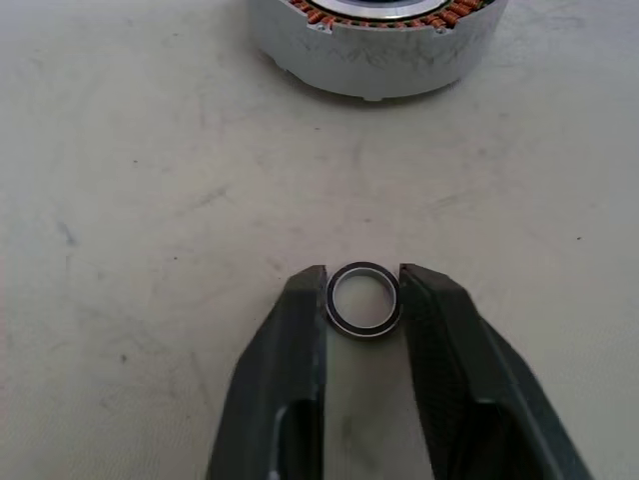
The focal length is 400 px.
i need the depth for the point at (466, 38)
I need it in m. Answer: About 0.120 m.
Which sits closer to the camera, the point at (228, 96) or the point at (638, 320), in this frame? Answer: The point at (638, 320).
Checking: how far is the point at (216, 351) from my camera right now? I need it in m. Answer: About 0.096 m.
Is distance camera to the point at (514, 56) smaller than 0.08 m? Answer: No.
In terms of depth, which comes first from the camera: the point at (546, 46) or the point at (321, 285)? Answer: The point at (321, 285).
Not the pixel distance, the real one: how far is the point at (546, 46) from the point at (466, 38)? I need it in m. Answer: About 0.054 m.
